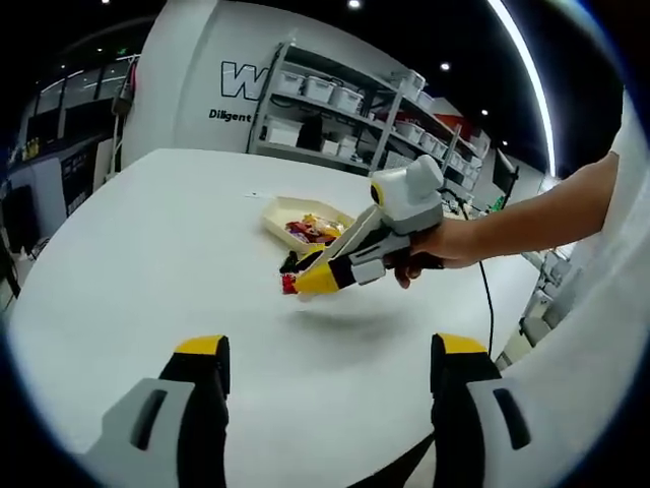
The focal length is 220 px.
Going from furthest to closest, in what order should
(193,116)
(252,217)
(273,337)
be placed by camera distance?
(193,116)
(252,217)
(273,337)

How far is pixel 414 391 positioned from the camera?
0.190 metres

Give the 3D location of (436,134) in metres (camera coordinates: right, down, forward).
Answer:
(1.995, -2.046, 3.295)

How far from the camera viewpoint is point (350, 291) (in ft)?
1.059

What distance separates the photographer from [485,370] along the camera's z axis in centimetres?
6.2

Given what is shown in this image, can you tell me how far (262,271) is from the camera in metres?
0.299

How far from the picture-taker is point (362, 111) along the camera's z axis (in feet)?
8.503

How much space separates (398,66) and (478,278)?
11.557 ft

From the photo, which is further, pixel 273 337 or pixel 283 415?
pixel 273 337

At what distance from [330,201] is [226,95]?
2.340 metres

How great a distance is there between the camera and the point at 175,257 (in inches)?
10.03

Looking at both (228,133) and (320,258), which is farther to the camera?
(228,133)

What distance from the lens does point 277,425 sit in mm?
130

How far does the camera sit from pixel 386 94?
238.2 centimetres

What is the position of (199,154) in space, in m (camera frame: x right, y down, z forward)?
(-0.597, -0.413, 0.794)

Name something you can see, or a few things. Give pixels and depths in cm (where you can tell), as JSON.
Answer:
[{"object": "red candy", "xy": [289, 287]}, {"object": "tray", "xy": [279, 209], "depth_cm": 48.0}]

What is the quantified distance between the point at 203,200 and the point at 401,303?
463mm

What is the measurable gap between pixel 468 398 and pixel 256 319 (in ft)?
0.731
